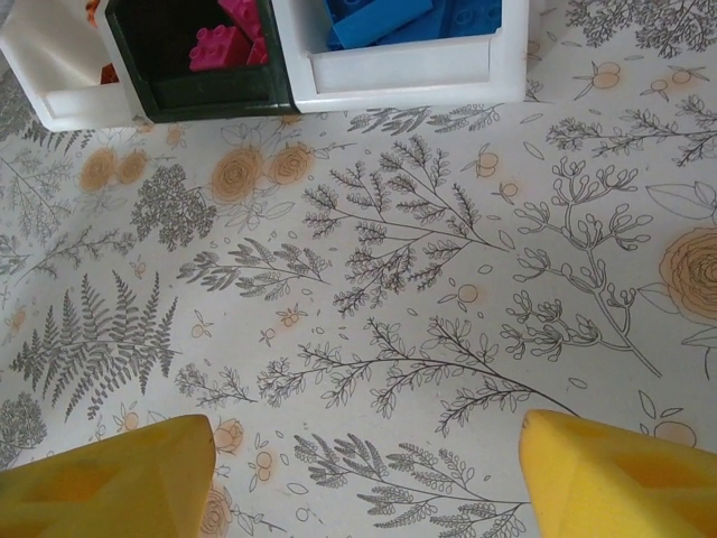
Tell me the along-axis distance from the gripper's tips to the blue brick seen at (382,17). 176mm
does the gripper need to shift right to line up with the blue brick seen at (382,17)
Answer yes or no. yes
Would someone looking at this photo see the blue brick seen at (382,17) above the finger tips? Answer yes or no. yes
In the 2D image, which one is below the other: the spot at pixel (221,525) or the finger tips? the spot at pixel (221,525)
